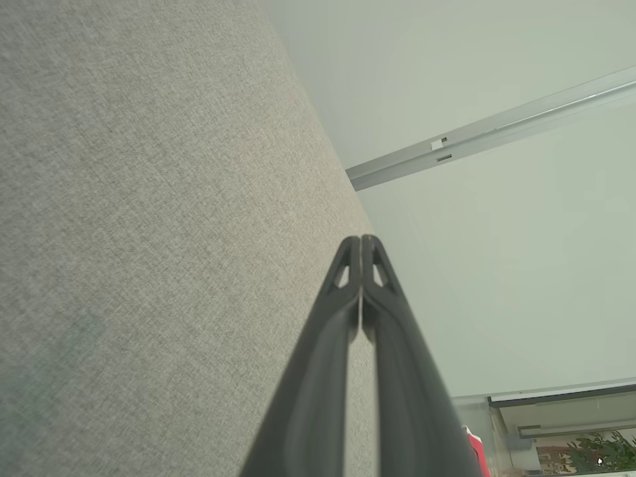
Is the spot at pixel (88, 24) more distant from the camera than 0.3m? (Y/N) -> N
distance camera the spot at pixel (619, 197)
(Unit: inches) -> 25.4in
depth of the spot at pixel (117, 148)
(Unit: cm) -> 16.3cm
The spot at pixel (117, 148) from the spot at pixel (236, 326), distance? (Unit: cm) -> 11.4cm
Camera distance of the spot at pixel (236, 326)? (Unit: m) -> 0.200m
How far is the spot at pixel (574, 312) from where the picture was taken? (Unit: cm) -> 86.5cm
